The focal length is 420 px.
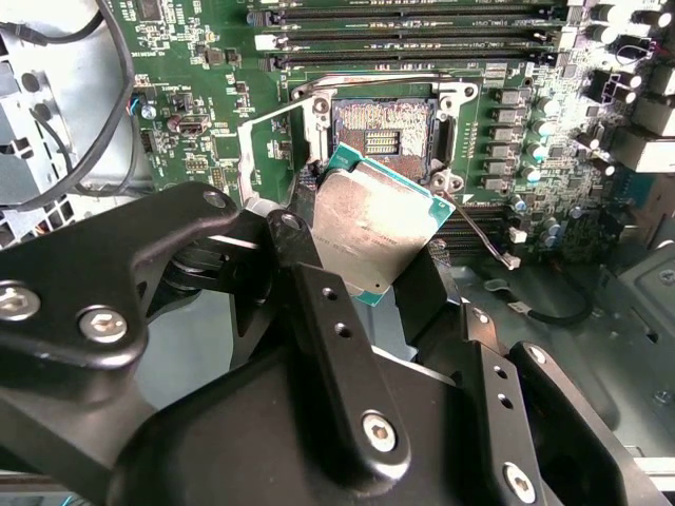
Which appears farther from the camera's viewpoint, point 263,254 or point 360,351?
point 263,254

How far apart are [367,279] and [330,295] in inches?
2.51

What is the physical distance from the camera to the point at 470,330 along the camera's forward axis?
111mm

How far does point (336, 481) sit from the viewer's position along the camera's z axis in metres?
0.060

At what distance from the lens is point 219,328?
25.1 centimetres

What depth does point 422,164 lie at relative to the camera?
0.252 m

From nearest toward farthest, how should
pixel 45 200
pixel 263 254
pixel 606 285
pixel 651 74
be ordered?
pixel 263 254 → pixel 45 200 → pixel 651 74 → pixel 606 285

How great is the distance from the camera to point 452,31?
21.3 cm

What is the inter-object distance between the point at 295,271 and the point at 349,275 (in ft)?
0.197

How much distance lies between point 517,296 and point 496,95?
127 millimetres

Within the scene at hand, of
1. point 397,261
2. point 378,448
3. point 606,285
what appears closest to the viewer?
point 378,448

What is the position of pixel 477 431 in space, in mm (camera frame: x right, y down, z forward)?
(26, 33, 75)

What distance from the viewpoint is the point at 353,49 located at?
0.217 m

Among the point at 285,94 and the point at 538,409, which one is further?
the point at 285,94

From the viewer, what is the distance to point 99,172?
0.901ft

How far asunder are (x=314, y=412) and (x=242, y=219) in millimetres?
66

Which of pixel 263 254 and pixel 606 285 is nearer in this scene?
pixel 263 254

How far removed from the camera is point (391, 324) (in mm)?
251

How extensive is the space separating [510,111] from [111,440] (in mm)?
241

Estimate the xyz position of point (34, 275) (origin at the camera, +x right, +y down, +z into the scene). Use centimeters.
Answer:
(-4.7, 0.4, 6.5)

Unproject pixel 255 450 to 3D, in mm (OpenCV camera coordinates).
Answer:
(-12, 29, 59)

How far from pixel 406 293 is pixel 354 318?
6.6 centimetres

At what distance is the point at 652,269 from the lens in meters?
0.228
